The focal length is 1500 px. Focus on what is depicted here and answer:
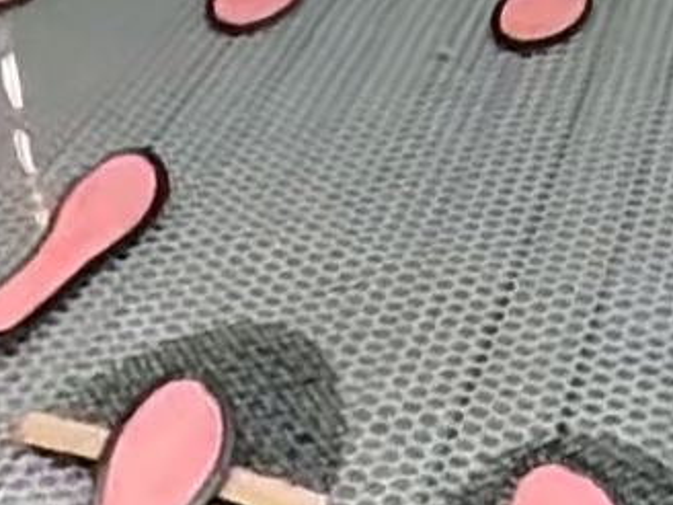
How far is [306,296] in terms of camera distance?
1069 mm

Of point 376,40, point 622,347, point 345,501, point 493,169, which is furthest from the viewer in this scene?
point 376,40

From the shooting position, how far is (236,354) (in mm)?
1020

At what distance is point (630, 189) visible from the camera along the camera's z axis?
1.157 metres

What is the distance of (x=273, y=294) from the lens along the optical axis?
107.2 centimetres

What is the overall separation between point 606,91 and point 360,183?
23.7cm

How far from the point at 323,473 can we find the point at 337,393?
7.1 centimetres

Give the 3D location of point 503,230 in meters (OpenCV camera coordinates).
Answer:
(0.125, -0.016, 1.119)

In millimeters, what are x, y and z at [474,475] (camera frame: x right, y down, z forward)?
(85, 136, 926)

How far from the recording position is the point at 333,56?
1295 mm

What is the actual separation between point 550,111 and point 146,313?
0.397 m

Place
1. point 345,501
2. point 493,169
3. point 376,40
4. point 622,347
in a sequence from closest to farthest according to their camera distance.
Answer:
point 345,501, point 622,347, point 493,169, point 376,40

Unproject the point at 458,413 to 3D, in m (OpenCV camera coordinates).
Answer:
(0.079, 0.104, 0.970)

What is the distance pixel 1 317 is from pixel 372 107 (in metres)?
0.371

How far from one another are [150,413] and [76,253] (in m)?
0.226

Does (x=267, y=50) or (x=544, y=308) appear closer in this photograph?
(x=544, y=308)

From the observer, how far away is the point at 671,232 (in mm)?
1115

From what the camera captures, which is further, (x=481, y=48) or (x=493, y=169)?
(x=481, y=48)

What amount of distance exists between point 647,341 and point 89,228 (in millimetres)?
425

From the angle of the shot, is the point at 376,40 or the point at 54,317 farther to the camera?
the point at 376,40

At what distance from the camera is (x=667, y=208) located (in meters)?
1.139

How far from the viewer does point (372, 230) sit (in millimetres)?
1135

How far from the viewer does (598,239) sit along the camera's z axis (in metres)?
1.110
